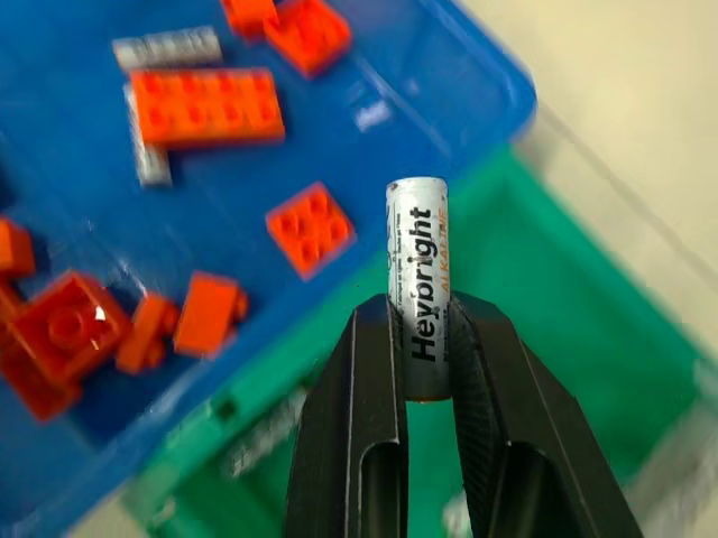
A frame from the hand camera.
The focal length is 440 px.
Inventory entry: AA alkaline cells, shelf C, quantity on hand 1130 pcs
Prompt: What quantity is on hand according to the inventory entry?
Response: 1130 pcs

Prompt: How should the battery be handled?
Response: Grip it gently, without crushing or puncturing it

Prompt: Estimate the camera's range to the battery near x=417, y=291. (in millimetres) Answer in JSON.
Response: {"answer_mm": 92}

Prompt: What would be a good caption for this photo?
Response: A gripper holds a white Heybright battery above a green bin, next to a blue bin of orange toy bricks.

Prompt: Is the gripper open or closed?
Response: Closed around a battery

